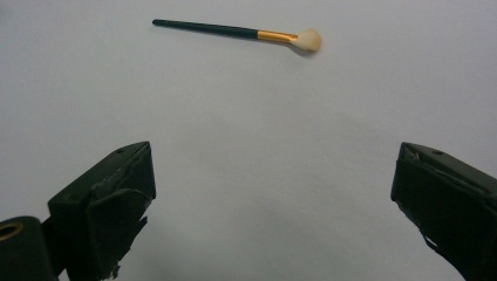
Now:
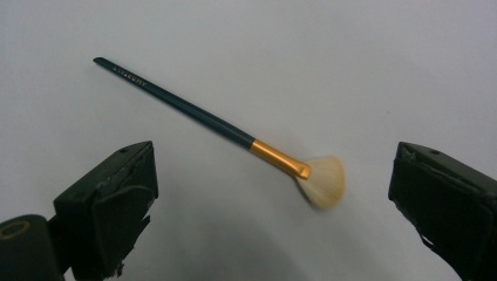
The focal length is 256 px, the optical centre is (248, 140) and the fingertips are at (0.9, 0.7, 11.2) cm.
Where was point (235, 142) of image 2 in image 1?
[247, 37]
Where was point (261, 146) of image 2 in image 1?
[264, 32]
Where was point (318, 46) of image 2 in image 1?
out of view
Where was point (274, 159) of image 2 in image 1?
[274, 37]
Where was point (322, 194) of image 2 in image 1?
[308, 41]
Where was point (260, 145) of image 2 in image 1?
[263, 32]
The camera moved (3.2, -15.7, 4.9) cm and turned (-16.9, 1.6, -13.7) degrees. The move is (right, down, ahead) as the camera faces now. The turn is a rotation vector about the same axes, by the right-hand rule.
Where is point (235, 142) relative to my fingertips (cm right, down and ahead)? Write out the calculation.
Same point in image 1: (247, 37)
Lens distortion: small
With the camera's turn undone = (247, 37) rotated by (16.9, -1.6, 13.7) degrees = (278, -62)
Shift in y = -62 - 142 = -204 px
Pixels from centre = -62 - 140 = -202 px
Depth = (focal length * move down - pixels from centre * move ahead) / shift = (256 * (-15.7) - (-202) * 4.9) / (-204) = (-4019.2 - (-989.8)) / (-204) = -3029.4 / (-204) = 14.8 cm
Right of the camera = (x - centre x) * depth / focal length = (235 - 248) * 14.8 / 256 = -0.8 cm
Down from the camera = (y - centre y) * depth / focal length = (142 - 140) * 14.8 / 256 = 0.1 cm
Offset = (right, down, depth) - fingertips = (-0.8, 0.1, 14.8) - (0.9, 0.7, 11.2) = (-1.7, -0.6, 3.6) cm
Would the fingertips close on that exact spot? no
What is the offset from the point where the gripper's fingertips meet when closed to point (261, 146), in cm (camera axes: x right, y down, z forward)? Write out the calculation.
Same point in image 1: (264, 32)
Lens distortion: small
With the camera's turn undone = (264, 32) rotated by (16.9, -1.6, 13.7) degrees = (299, -64)
Shift in y = -64 - 146 = -210 px
Pixels from centre = -64 - 140 = -204 px
Depth = (focal length * move down - pixels from centre * move ahead) / shift = (256 * (-15.7) - (-204) * 4.9) / (-210) = (-4019.2 - (-999.6)) / (-210) = -3019.6 / (-210) = 14.4 cm
Right of the camera = (x - centre x) * depth / focal length = (261 - 248) * 14.4 / 256 = 0.7 cm
Down from the camera = (y - centre y) * depth / focal length = (146 - 140) * 14.4 / 256 = 0.3 cm
Offset = (right, down, depth) - fingertips = (0.7, 0.3, 14.4) - (0.9, 0.7, 11.2) = (-0.2, -0.4, 3.2) cm
Would the fingertips close on that exact spot? no
